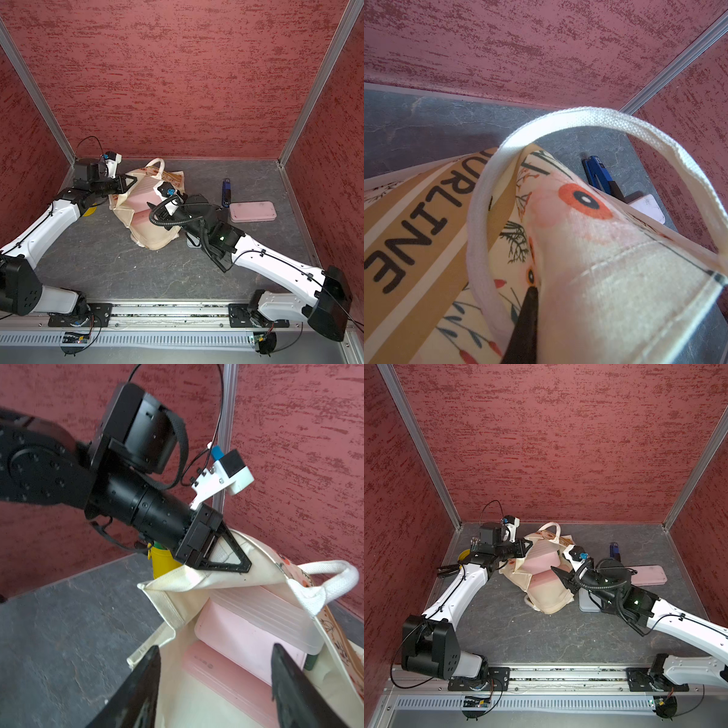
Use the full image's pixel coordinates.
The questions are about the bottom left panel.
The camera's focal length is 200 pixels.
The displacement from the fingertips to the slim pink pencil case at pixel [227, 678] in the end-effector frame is 1.0 inches to the right, 10.2 inches down and 5.9 inches forward.
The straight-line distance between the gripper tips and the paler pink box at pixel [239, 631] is 11.3 inches.
